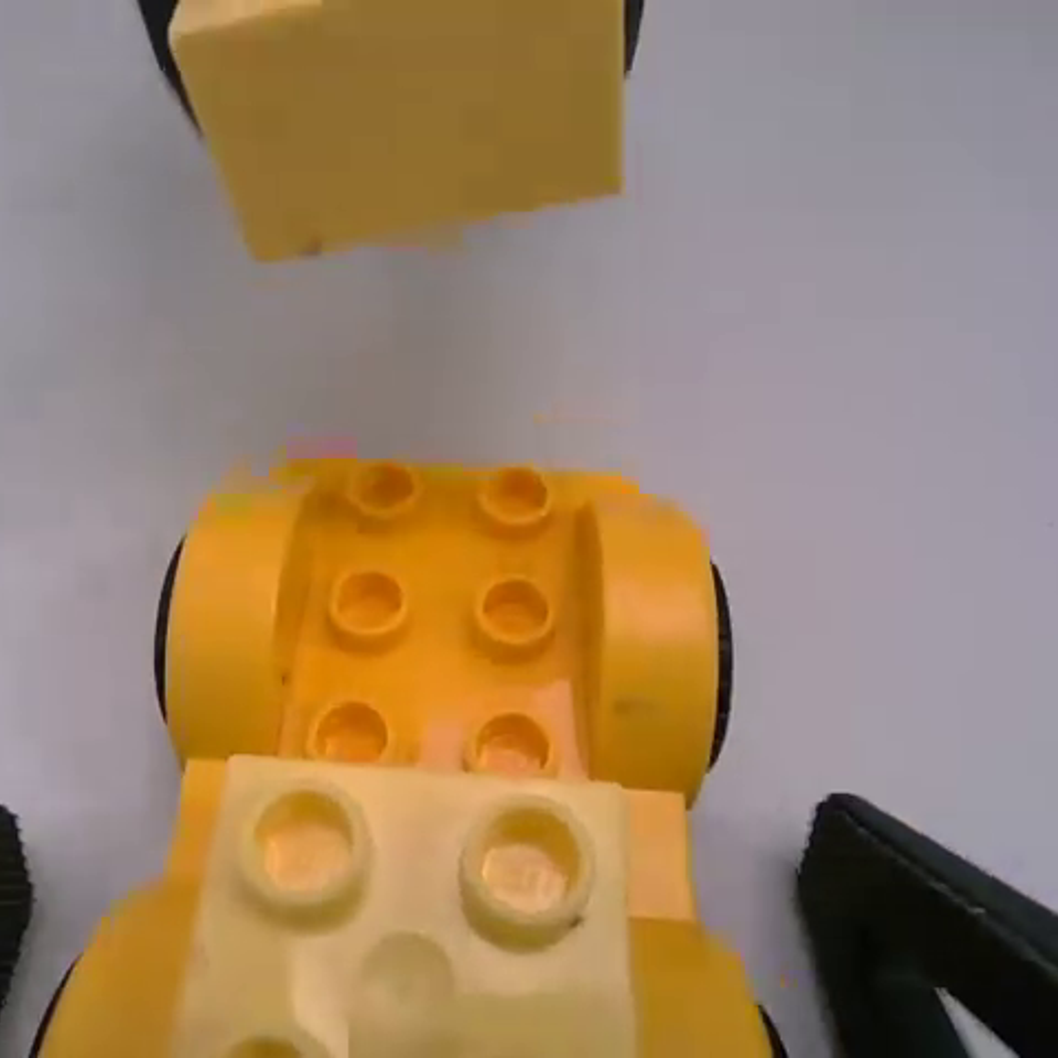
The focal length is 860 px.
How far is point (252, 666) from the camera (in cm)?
8.9
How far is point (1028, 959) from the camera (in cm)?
6.1
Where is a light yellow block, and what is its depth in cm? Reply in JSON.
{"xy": [404, 893], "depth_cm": 6.5}
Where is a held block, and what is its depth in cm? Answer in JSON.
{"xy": [404, 109], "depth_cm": 7.3}
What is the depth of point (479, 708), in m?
0.092
